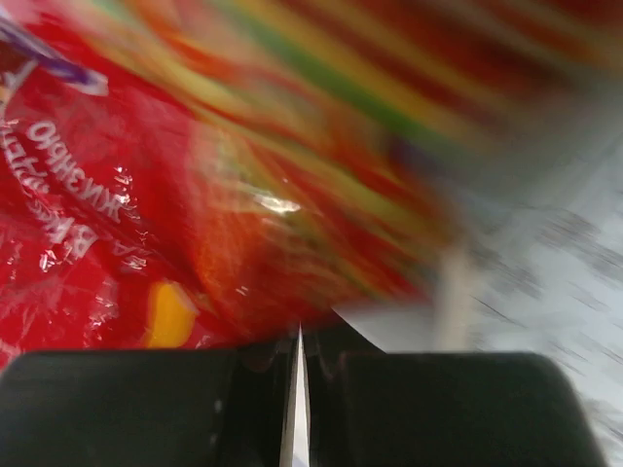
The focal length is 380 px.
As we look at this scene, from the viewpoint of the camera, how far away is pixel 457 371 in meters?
0.032

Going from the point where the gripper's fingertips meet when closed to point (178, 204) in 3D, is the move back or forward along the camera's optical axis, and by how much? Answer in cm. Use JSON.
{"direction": "forward", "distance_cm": 3.0}

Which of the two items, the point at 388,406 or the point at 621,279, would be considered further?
the point at 621,279

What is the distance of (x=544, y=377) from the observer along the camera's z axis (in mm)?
32

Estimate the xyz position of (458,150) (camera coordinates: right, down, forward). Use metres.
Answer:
(0.061, -0.034, 0.151)

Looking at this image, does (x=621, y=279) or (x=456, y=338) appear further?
(x=456, y=338)

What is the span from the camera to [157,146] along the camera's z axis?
18.1 cm

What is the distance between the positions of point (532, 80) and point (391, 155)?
0.058 m

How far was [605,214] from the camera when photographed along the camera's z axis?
124mm

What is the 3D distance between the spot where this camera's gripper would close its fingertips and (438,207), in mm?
71

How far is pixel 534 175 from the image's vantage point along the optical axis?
0.135m

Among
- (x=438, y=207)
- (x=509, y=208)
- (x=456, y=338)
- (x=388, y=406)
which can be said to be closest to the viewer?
(x=388, y=406)

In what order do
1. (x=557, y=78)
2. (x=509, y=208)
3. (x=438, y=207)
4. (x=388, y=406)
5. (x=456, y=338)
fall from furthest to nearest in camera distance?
(x=456, y=338)
(x=438, y=207)
(x=509, y=208)
(x=557, y=78)
(x=388, y=406)

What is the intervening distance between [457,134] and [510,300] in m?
0.078

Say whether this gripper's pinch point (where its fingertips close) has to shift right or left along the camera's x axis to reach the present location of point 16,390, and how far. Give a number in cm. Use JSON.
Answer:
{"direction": "left", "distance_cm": 2.3}

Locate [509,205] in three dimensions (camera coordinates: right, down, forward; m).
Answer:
(0.080, -0.012, 0.147)

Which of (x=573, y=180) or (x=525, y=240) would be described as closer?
(x=573, y=180)

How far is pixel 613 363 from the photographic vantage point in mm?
147

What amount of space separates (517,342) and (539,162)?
0.089m

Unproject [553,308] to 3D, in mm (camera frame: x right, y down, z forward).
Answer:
(103, 30, 155)

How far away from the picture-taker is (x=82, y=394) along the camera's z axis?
0.101 ft

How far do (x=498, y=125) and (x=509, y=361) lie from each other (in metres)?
0.125

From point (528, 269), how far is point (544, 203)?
0.031 metres

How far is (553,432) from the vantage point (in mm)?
29

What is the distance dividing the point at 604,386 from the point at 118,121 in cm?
24.5

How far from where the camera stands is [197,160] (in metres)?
0.180

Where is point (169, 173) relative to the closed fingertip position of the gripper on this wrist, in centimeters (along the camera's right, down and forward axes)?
(-6.2, -4.8, 3.2)
